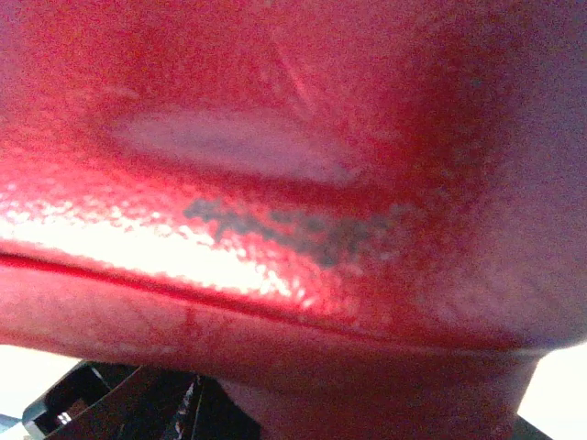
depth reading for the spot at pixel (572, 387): 25.0 cm.
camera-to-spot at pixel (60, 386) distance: 14.5 cm.
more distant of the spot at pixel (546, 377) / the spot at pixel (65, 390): The spot at pixel (546, 377).
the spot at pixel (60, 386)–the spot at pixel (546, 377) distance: 29.7 cm.
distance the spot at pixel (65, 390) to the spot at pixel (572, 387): 31.2 cm.
